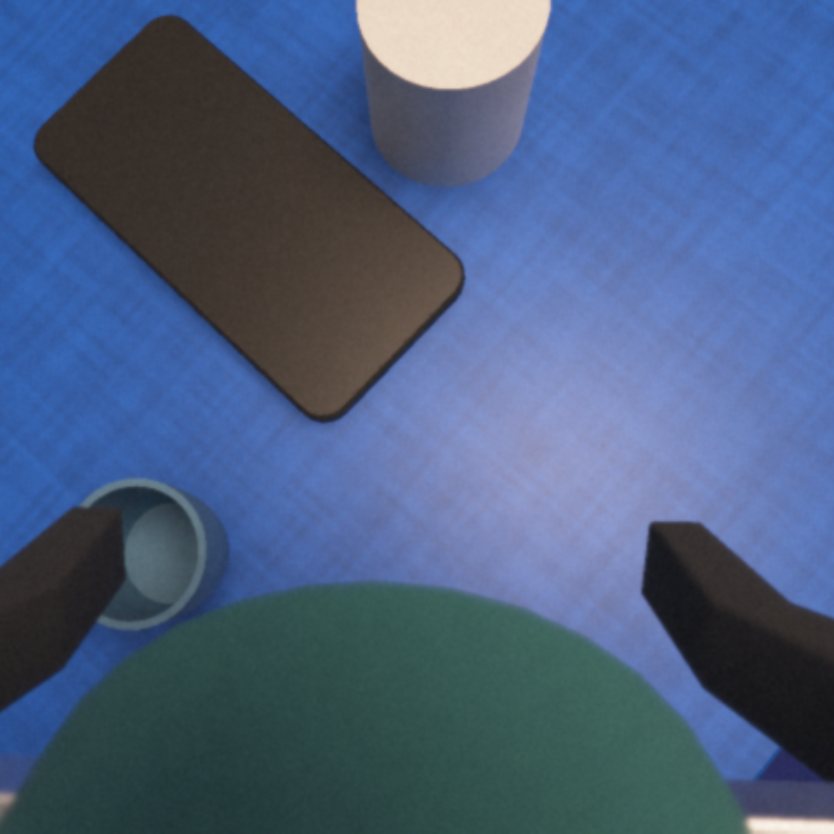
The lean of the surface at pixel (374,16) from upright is 90 deg.
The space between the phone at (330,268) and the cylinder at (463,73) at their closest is 0.011 m.
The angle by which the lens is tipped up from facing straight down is 10 deg.
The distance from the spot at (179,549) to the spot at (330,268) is 0.111 m.
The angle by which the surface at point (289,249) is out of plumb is 90 deg.
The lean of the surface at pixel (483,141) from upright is 0 deg.
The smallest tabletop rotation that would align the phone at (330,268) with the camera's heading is 44 deg.
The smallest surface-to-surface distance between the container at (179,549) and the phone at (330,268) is 0.045 m.
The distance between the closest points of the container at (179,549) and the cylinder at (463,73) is 0.137 m.
